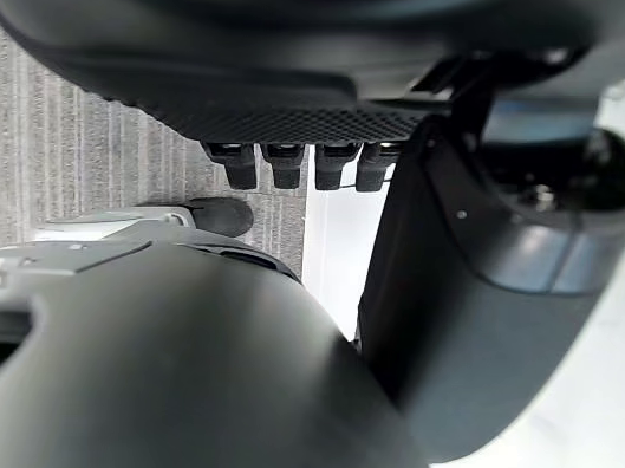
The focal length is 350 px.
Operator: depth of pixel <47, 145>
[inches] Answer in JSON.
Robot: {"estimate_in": 19.1}
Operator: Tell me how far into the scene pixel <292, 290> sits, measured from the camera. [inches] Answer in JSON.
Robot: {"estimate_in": 3.9}
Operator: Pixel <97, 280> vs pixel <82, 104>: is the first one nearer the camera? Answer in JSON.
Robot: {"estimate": true}
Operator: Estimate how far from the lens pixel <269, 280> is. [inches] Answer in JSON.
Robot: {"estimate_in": 3.9}
